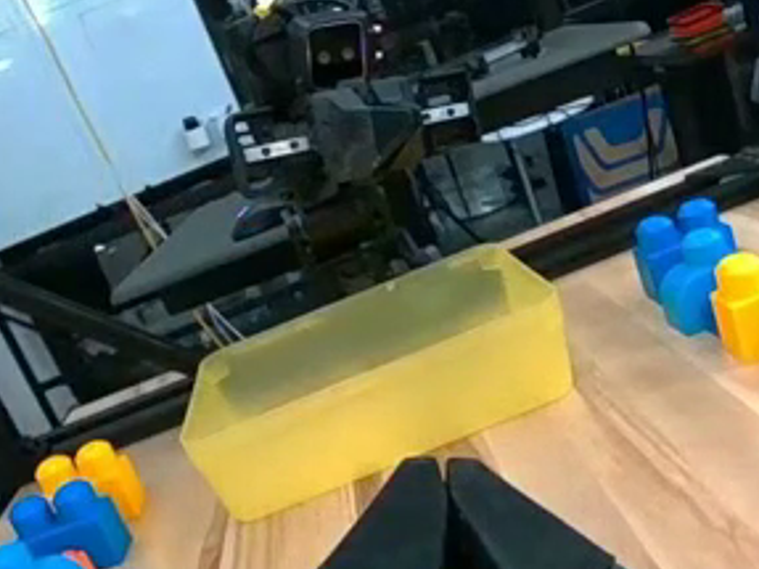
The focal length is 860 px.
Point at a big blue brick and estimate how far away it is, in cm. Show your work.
Location: (688, 281)
Edge pixels: (684, 331), (704, 227)
Size in pixels = √((704 - 684)² + (331 - 227)²) = 106 px
Physical size ≈ 6.8 cm
Depth = focal length × physical size / size in pixels = 860 × 6.8 / 106 = 55.2 cm
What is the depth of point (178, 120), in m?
2.79
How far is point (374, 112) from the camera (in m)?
0.53
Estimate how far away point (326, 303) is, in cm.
76.3
